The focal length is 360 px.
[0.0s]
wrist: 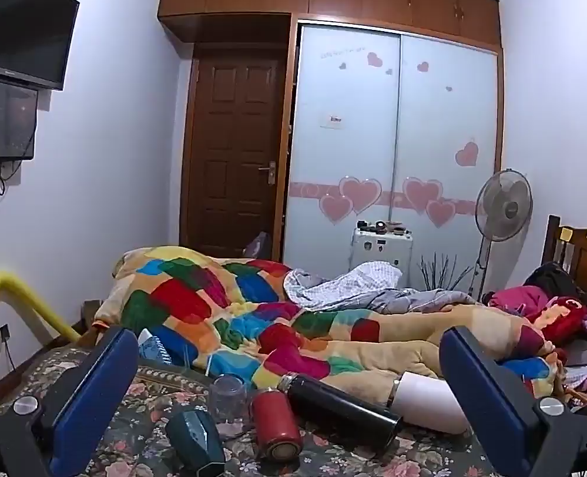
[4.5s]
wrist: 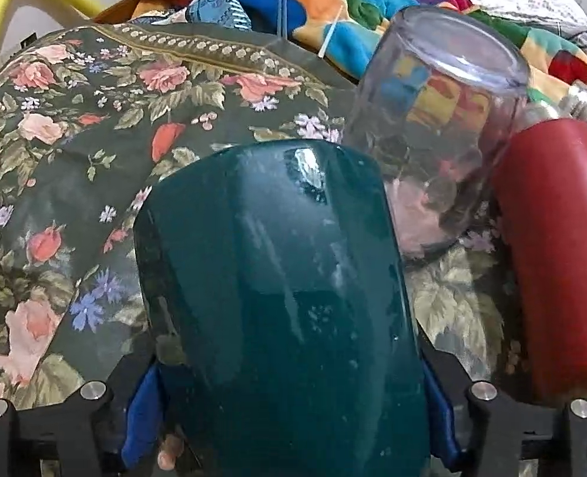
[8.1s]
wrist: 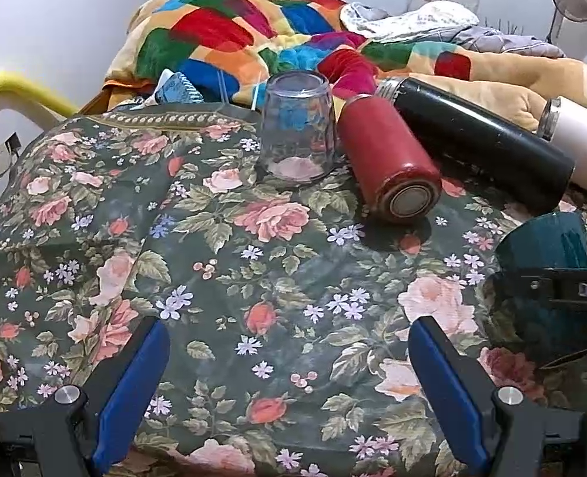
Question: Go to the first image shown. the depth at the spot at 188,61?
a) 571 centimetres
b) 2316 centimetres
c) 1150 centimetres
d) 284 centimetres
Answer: d)

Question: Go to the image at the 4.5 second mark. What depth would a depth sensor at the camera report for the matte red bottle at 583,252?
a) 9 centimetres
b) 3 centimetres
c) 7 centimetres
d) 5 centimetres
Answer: a)

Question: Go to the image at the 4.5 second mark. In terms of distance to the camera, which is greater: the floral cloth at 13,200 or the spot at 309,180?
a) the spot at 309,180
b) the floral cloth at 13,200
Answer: b)

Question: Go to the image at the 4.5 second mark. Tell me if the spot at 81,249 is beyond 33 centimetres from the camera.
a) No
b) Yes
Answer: a)

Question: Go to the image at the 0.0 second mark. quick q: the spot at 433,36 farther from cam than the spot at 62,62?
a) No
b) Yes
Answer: b)

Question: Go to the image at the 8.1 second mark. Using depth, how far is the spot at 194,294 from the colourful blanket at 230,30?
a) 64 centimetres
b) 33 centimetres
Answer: a)

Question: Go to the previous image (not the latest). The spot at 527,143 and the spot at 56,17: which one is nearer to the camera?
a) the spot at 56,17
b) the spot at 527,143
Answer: b)

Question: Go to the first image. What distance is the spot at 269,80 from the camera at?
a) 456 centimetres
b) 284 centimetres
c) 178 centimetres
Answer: b)

